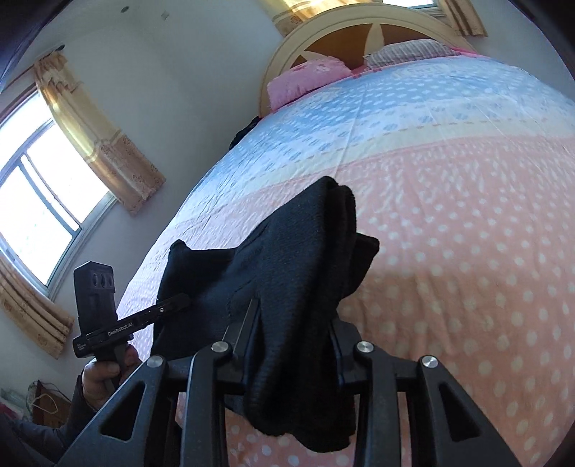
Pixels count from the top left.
between the surface at (385, 207) and the surface at (166, 87) which is further from camera

the surface at (166, 87)

If you measured from the camera, would the surface at (265, 423) or the surface at (434, 312) be closer?

the surface at (265, 423)

Hey, which is nearer the camera, the surface at (247, 157) or the surface at (291, 305)?

the surface at (291, 305)

How far from the camera would you say the surface at (378, 110) is (inches)?

approx. 17.4 in

Not the pixel distance, the real one: how far is the surface at (166, 87) from the surface at (291, 305) (inches)?

approx. 94.2 in

For the log: distance between the surface at (265, 423) and the surface at (434, 312) (inches)?

approx. 5.0 in

